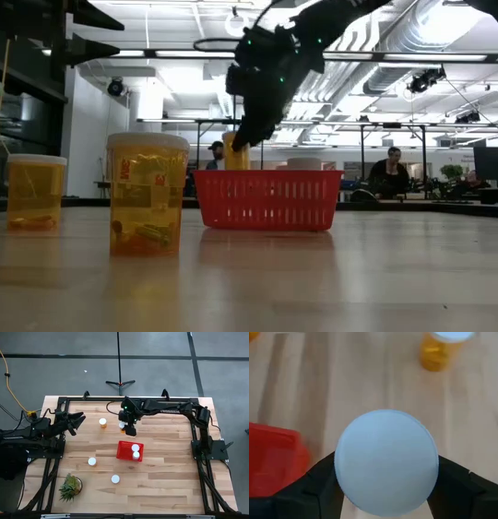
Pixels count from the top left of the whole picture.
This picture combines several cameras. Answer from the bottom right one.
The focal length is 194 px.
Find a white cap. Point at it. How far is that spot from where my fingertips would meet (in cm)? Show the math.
Where the fingertips would meet: at (385, 455), depth ≈ 10.9 cm
White cap: at (385, 460), depth ≈ 8.2 cm
Ahead = object depth - fingertip depth = 8.2 - 10.9 = -2.7 cm
Right of the fingertips ≈ -0.3 cm
Down from the fingertips ≈ -0.2 cm
Total distance = √(ahead² + right² + down²) = √((-2.7)² + (-0.3)² + (-0.2)²) = 2.7 cm
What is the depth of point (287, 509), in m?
0.042
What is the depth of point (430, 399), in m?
0.220
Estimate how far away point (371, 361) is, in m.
0.239
